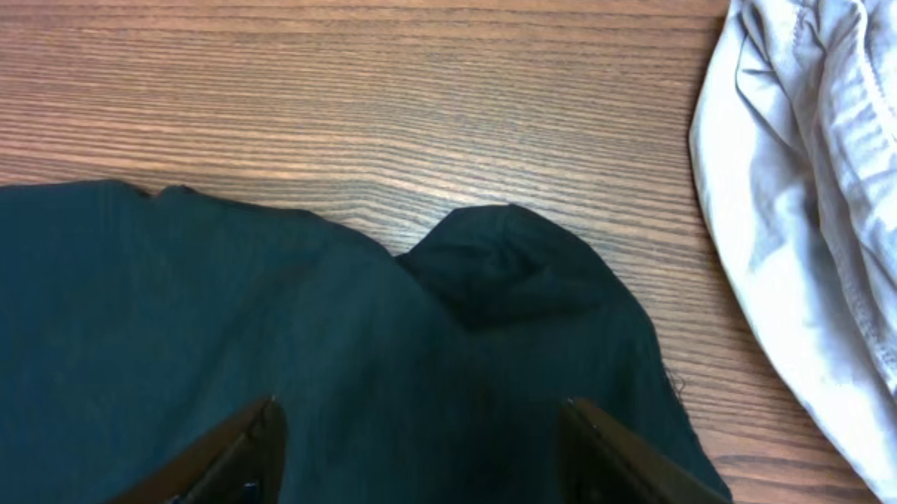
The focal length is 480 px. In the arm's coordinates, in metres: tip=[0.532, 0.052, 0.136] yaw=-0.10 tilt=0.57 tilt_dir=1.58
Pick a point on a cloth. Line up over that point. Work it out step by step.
Cloth: pixel (793, 144)
Where the gripper would land: (436, 364)
Offset right in the picture ≈ 0.150 m
Offset up in the picture ≈ 0.092 m
Picture right, in the arm's axes = (cos(yaw), sin(yaw)) = (cos(-0.10), sin(-0.10)) = (0.995, -0.100)
Picture up, in the arm's axes = (-sin(yaw), cos(yaw)) = (0.100, 0.995)
Move = offset right × picture right + offset up × picture up = 0.150 × (0.995, -0.100) + 0.092 × (0.100, 0.995) = (0.158, 0.077) m
Target = tip + move = (0.532, 0.052) + (0.158, 0.077) = (0.690, 0.129) m
Distance to move = √(0.158² + 0.077²) = 0.176 m
Already lined up (within 0.02 m)? 0.176 ≥ 0.02, so no
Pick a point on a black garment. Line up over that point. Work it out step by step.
Black garment: pixel (150, 309)
Where the gripper would land: (436, 364)
Offset right in the picture ≈ -0.149 m
Offset up in the picture ≈ 0.023 m
Picture right, in the arm's axes = (cos(yaw), sin(yaw)) = (cos(-0.10), sin(-0.10)) = (0.995, -0.100)
Picture up, in the arm's axes = (-sin(yaw), cos(yaw)) = (0.100, 0.995)
Move = offset right × picture right + offset up × picture up = -0.149 × (0.995, -0.100) + 0.023 × (0.100, 0.995) = (-0.146, 0.038) m
Target = tip + move = (0.532, 0.052) + (-0.146, 0.038) = (0.386, 0.090) m
Distance to move = √((-0.146)² + 0.038²) = 0.151 m
Already lined up (within 0.02 m)? 0.151 ≥ 0.02, so no
